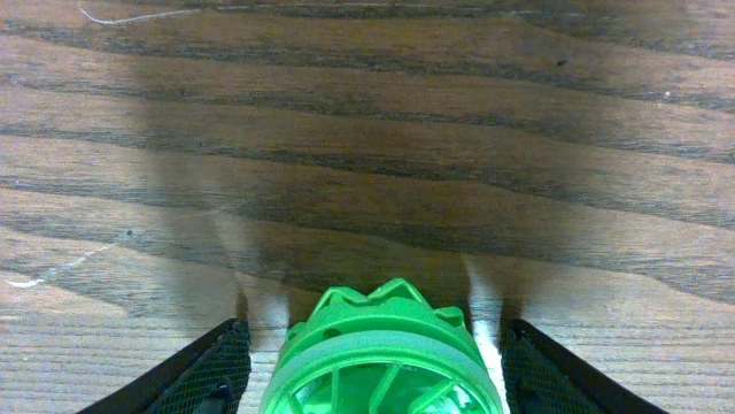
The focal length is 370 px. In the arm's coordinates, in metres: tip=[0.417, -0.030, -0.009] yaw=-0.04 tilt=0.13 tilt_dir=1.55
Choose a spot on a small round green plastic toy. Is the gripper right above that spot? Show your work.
Small round green plastic toy: pixel (381, 357)
Where the gripper would land: (367, 339)
Error right in the picture: about 0.003 m
Error up in the picture: about 0.013 m (as if seen from straight overhead; perspective puts the point's pixel below the landing spot)
Picture right, in the arm's axes = (cos(yaw), sin(yaw)) = (cos(-0.04), sin(-0.04)) = (0.999, -0.040)
Picture up, in the arm's axes = (-sin(yaw), cos(yaw)) = (0.040, 0.999)
Move = error right * picture right + error up * picture up = 0.003 * (0.999, -0.040) + 0.013 * (0.040, 0.999) = (0.004, 0.013) m
Goal = tip + move = (0.417, -0.030) + (0.004, 0.013) = (0.421, -0.017) m
Distance to move = sqrt(0.004^2 + 0.013^2) = 0.014 m
Lined up (within 0.02 m)? 0.014 < 0.02, so yes
